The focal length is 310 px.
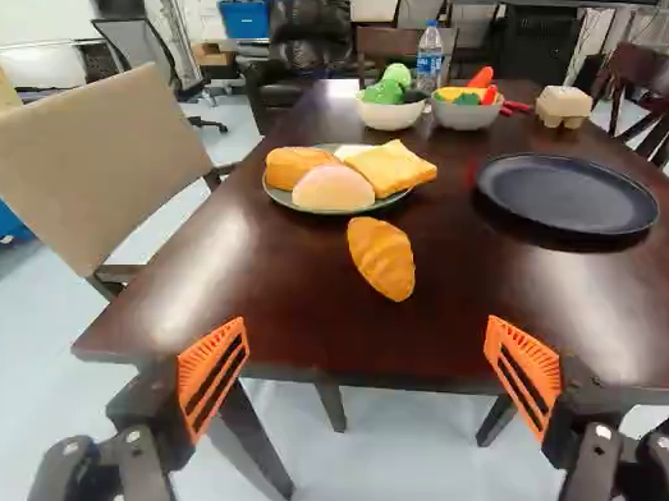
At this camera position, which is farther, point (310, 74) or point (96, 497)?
point (310, 74)

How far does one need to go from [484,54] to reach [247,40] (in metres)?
2.435

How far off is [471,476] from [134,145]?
114.9cm

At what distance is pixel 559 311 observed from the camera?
28.3 cm

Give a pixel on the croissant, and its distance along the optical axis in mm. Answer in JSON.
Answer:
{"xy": [381, 258], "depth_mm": 315}

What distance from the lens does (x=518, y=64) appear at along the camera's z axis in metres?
2.791

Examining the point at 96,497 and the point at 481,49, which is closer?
the point at 96,497

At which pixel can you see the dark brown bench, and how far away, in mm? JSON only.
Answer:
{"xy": [495, 304], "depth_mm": 297}

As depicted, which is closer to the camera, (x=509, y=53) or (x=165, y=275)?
(x=165, y=275)

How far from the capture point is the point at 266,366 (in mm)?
270

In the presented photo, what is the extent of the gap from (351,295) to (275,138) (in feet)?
1.671

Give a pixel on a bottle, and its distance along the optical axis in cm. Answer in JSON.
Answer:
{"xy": [430, 56], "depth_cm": 74.7}

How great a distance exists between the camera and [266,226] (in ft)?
1.448

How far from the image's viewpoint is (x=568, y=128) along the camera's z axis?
2.263ft

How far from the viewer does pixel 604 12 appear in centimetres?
287.9

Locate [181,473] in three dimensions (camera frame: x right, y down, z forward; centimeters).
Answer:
(-42.9, 62.6, 85.9)

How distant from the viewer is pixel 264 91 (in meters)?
2.594

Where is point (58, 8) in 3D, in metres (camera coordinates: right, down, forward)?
(-3.167, -2.785, 3.794)

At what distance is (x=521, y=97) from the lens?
35.85 inches

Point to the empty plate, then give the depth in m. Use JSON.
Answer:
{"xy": [568, 193], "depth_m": 0.456}

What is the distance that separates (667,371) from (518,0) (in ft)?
11.486
